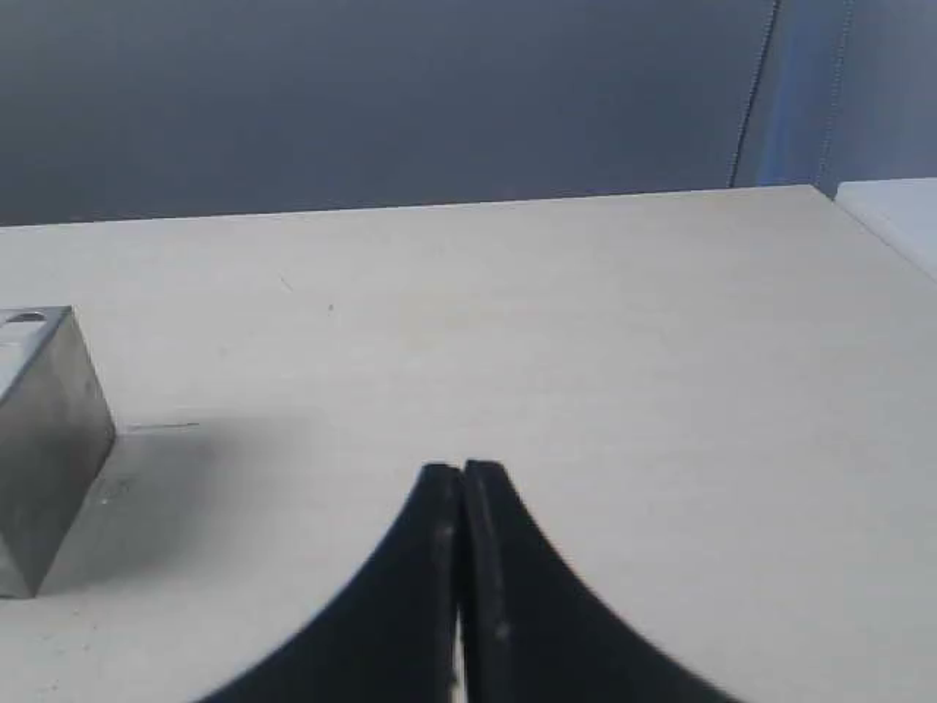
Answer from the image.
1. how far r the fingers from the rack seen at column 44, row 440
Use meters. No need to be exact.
0.29 meters
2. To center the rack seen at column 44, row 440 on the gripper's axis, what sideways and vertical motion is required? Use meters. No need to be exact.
left 0.19 meters, down 0.10 meters
